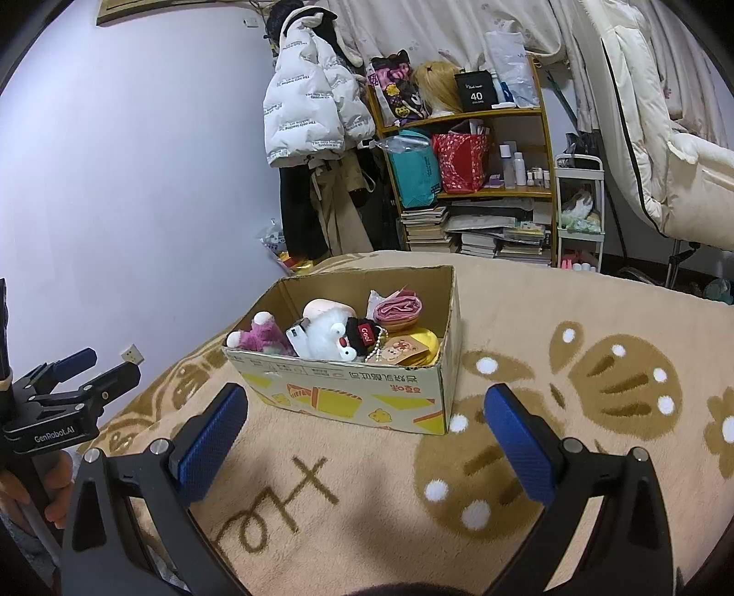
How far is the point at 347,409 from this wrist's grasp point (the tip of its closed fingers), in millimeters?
161

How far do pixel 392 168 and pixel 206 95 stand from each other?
3.282ft

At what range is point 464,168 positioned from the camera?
0.973 meters

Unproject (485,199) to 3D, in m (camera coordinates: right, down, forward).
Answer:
(0.480, -0.421, 1.014)

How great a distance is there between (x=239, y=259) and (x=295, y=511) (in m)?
1.267

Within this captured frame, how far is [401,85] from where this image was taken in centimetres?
88.3

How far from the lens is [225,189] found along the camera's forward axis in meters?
1.147

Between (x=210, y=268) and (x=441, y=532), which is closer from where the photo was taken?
(x=441, y=532)

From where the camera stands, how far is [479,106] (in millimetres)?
793

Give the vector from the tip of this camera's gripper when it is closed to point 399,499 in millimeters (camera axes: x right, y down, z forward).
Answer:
(29, 140, 82)

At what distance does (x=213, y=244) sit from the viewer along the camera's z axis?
1.163 m

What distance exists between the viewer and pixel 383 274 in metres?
0.330

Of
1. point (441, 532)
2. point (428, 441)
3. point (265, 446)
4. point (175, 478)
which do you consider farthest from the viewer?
point (265, 446)

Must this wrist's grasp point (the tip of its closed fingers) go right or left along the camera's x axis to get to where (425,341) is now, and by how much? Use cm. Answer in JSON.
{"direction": "right", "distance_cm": 5.5}

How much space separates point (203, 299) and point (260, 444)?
109.9cm

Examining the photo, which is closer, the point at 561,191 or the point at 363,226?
the point at 561,191

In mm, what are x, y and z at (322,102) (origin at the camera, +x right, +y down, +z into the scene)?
(-158, -740, 836)

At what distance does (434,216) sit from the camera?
44.63 inches

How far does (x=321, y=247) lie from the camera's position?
1.297 meters

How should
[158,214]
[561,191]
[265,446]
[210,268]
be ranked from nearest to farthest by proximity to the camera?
[265,446] → [561,191] → [158,214] → [210,268]

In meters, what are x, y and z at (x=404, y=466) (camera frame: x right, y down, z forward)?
(0.037, 0.156, 0.239)

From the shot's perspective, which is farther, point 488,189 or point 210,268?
point 210,268

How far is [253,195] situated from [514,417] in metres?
1.447

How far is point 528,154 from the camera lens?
0.946 metres

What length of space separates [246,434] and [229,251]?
3.691 feet

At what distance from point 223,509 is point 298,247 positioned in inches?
45.86

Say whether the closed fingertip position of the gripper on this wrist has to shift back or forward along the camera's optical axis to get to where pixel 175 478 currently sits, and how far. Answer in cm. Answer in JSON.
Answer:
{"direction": "back", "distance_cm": 7.4}
